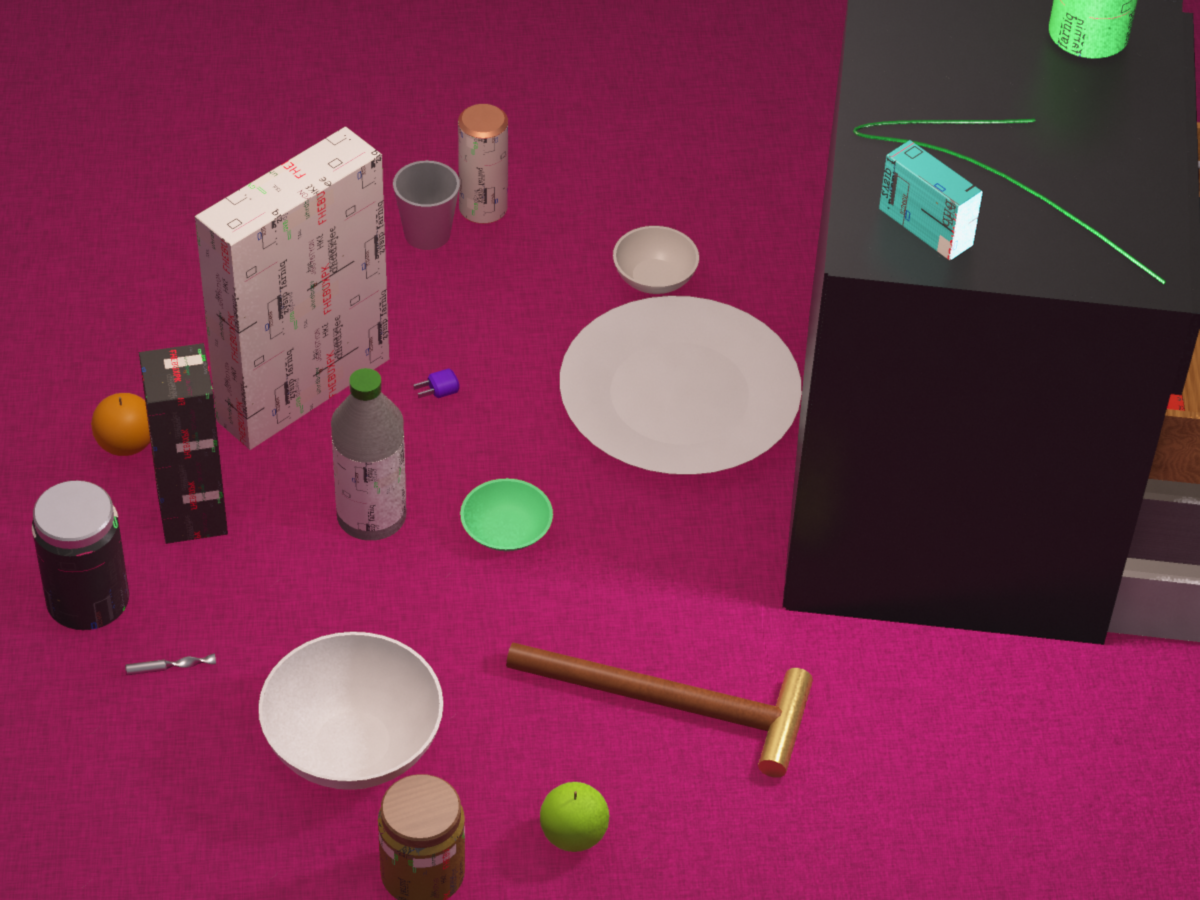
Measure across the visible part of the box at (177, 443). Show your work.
True size: about 6.3 cm
Edge pixels: (151, 447), (217, 439)
Size in pixels = sqrt((217 - 151)^2 + (447 - 439)^2) = 66 px
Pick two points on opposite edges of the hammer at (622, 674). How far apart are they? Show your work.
True size: about 28.3 cm
Edge pixels: (512, 643), (799, 726)
Size in pixels = sqrt((799 - 512)^2 + (726 - 643)^2) = 299 px
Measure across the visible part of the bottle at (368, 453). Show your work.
True size: about 6.8 cm
Edge pixels: (333, 455), (404, 453)
Size in pixels = sqrt((404 - 333)^2 + (455 - 453)^2) = 71 px
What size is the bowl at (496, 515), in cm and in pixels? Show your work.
True size: about 9.0 cm
Edge pixels: (461, 515), (552, 515)
Size in pixels = 552 - 461 = 91 px
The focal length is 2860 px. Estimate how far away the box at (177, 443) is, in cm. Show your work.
Depth = focal length * true size / size in pixels = 2860 * 6.3 / 66 = 273.0 cm
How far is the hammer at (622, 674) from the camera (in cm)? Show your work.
Depth = focal length * true size / size in pixels = 2860 * 28.3 / 299 = 270.7 cm
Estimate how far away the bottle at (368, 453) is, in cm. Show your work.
Depth = focal length * true size / size in pixels = 2860 * 6.8 / 71 = 273.9 cm
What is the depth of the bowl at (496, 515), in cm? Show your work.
Depth = focal length * true size / size in pixels = 2860 * 9.0 / 91 = 282.9 cm
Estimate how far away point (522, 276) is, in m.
3.069
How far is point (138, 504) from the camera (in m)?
2.843
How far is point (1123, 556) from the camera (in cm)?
266.2
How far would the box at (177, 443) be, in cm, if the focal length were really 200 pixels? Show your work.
Depth = focal length * true size / size in pixels = 200 * 6.3 / 66 = 19.1 cm
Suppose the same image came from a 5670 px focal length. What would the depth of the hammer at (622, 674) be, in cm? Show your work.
Depth = focal length * true size / size in pixels = 5670 * 28.3 / 299 = 536.7 cm
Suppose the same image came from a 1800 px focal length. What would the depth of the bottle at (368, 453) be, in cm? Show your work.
Depth = focal length * true size / size in pixels = 1800 * 6.8 / 71 = 172.4 cm
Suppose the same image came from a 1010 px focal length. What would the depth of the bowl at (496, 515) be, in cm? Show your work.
Depth = focal length * true size / size in pixels = 1010 * 9.0 / 91 = 99.9 cm
